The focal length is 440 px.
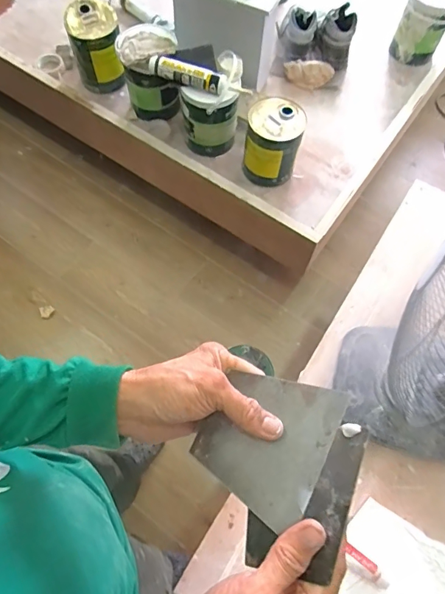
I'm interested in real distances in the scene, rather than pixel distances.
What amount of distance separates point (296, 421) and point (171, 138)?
1288 millimetres

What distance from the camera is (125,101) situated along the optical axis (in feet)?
4.974

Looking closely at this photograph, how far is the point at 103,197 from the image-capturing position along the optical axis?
185.6cm

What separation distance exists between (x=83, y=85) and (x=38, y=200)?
62.1 centimetres

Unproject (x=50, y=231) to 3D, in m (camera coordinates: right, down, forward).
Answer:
(-0.699, -0.268, 1.778)

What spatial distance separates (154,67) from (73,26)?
35.7cm

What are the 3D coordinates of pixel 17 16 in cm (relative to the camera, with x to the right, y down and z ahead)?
(-85.5, -117.2, 182.7)

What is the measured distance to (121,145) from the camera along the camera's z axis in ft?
5.158

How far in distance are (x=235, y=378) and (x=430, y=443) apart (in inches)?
25.68

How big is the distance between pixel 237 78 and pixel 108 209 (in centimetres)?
82.4

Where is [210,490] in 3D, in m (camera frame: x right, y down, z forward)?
(-0.039, 0.622, 1.403)

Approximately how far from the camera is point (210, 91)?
121.5cm

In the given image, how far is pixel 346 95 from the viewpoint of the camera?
1508 mm

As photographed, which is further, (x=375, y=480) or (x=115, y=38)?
(x=115, y=38)

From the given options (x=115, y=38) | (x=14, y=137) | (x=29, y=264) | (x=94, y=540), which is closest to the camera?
(x=94, y=540)

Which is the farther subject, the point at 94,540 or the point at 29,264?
the point at 29,264

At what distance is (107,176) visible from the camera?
190.6cm

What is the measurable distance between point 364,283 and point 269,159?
1.572 feet

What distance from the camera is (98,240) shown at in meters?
1.731

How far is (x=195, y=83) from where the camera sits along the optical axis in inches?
48.01

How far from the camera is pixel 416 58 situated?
5.272ft

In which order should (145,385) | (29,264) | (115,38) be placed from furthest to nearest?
(29,264)
(115,38)
(145,385)

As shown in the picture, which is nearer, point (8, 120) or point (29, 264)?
point (29, 264)
